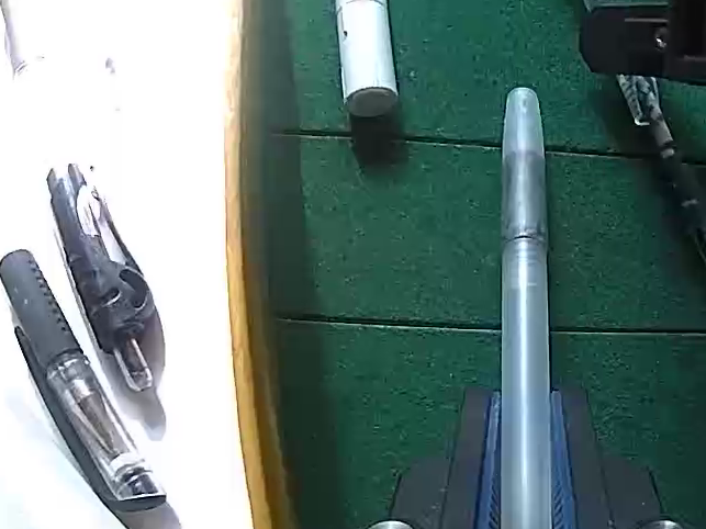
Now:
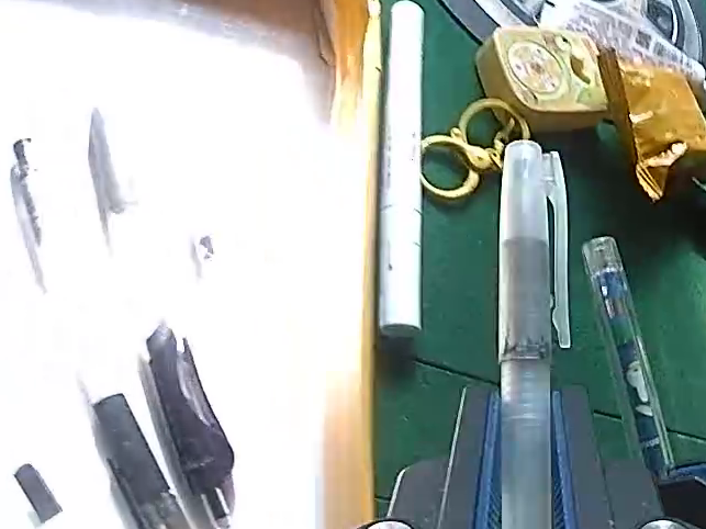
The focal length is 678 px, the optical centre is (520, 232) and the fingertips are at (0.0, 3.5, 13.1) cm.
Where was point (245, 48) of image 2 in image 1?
out of view
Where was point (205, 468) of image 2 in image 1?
[110, 315]
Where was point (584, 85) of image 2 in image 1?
out of view
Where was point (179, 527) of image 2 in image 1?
[86, 392]
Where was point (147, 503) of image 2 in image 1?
[50, 368]
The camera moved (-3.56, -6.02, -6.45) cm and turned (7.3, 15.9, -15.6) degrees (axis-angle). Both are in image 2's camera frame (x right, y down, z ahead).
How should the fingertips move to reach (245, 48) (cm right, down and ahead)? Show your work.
Match in image 1: out of view, so can't triangulate
Depth: about 22.7 cm
Right of the camera: about -10.0 cm
Down from the camera: about -6.7 cm
From the fingertips = (right, down, depth) - fingertips = (-10.0, -6.7, 22.7) - (0.0, 3.5, 13.1) = (-10.0, -10.2, 9.6) cm
If I closed now, would that point be between the fingertips? no
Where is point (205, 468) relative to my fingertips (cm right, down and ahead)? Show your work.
Match in image 1: (110, 315)
Lens distortion: noticeable, but triangulation still works here
Without the rotation = (110, 315) rotated by (-7.3, -15.9, 15.6) degrees = (-241, 261)
Shift in x = -241 - 205 = -446 px
Pixels from centre = -241 - 520 = -761 px
Depth = (focal length * move right - pixels from centre * move ahead) / shift = (678 * (-3.56) - (-761) * (-6.45)) / (-446) = (-2413.68 - 4908.45) / (-446) = -7322.13 / (-446) = 16.4 cm
Right of the camera: about -8.6 cm
Down from the camera: about 6.5 cm
From the fingertips = (right, down, depth) - fingertips = (-8.6, 6.5, 16.4) - (0.0, 3.5, 13.1) = (-8.6, 3.0, 3.3) cm
If I closed now, would that point be between the fingertips? no
